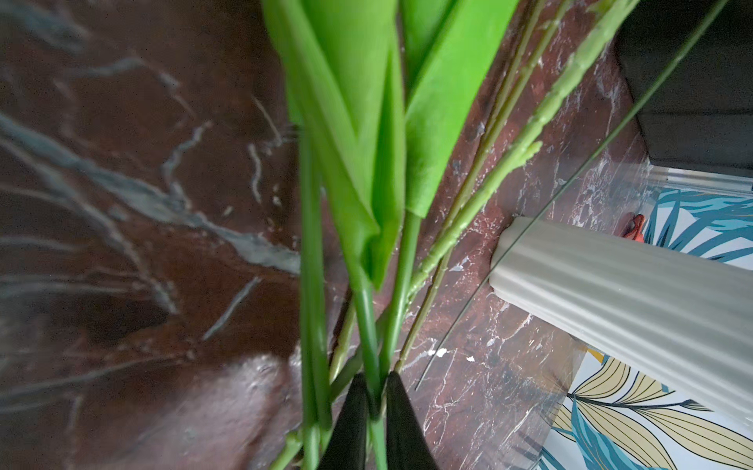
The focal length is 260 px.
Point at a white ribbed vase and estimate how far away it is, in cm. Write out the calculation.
Position in the image: (611, 293)
Opposite edges: (618, 358), (674, 251)
Apparent span = sqrt((674 - 618)^2 + (358 - 251)^2) = 121 px
Actual span ≈ 5.5 cm
Depth = focal length * actual span / apparent span = 260 * 5.5 / 121 = 11.8 cm
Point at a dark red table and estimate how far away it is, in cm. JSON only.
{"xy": [142, 203], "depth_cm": 6.0}
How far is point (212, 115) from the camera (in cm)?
6.3
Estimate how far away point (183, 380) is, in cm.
7.7
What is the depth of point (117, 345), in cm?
6.4
